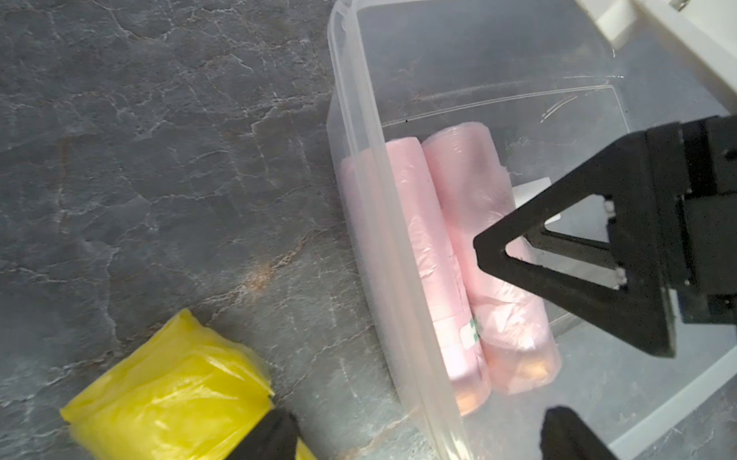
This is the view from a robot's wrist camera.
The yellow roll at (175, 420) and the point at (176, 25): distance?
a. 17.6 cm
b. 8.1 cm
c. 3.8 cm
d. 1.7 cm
a.
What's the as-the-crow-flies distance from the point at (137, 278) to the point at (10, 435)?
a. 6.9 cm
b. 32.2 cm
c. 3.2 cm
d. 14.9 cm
a.
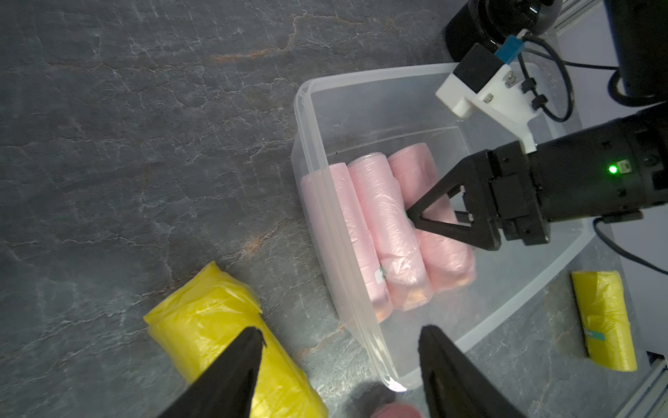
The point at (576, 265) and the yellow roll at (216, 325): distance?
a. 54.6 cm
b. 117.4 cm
a.
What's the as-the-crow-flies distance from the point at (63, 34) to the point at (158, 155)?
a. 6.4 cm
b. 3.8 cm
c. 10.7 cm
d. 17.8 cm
c.
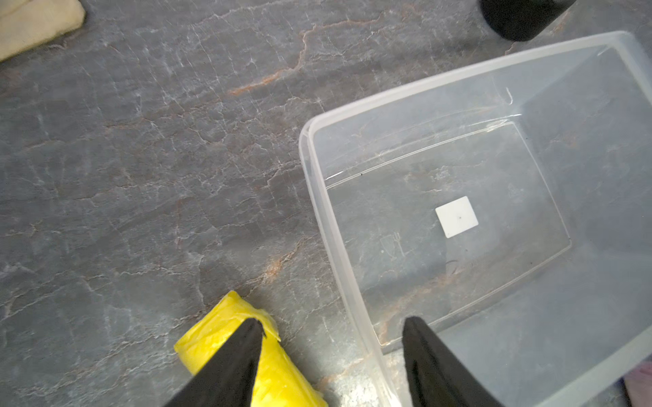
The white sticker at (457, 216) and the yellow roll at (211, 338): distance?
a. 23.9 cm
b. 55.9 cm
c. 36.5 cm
a.
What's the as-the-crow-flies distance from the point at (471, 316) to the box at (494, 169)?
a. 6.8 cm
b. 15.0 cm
b.
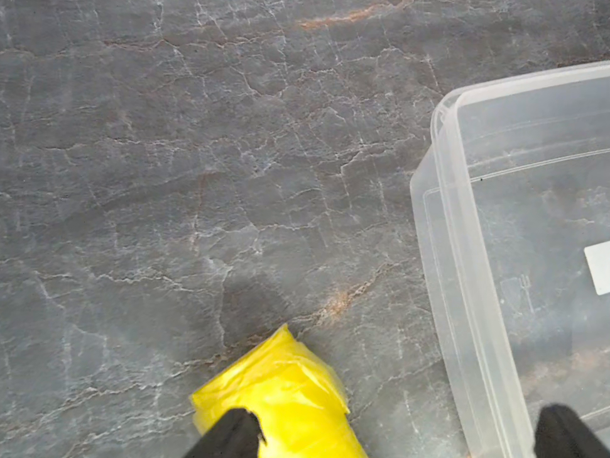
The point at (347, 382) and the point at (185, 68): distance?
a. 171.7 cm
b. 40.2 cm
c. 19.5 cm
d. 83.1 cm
c.
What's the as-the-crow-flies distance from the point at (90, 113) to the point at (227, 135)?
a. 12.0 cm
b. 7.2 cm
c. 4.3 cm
b.
